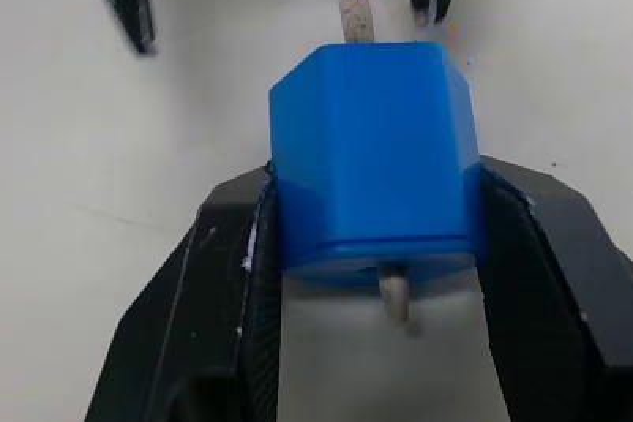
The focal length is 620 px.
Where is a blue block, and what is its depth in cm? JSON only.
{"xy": [373, 139], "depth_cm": 8.3}
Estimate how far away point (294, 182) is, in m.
0.087
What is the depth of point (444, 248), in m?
0.078
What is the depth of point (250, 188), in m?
0.085
